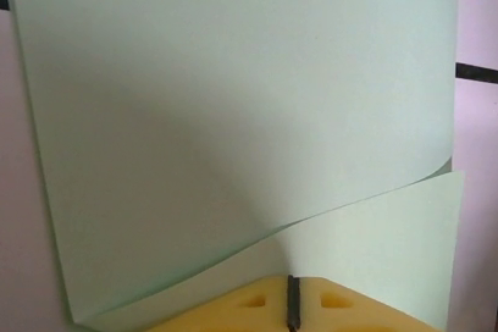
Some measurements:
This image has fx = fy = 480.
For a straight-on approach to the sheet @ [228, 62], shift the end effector 1.1 centimeters left and 4.6 centimeters up.
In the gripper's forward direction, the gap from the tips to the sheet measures 0.8 centimeters.
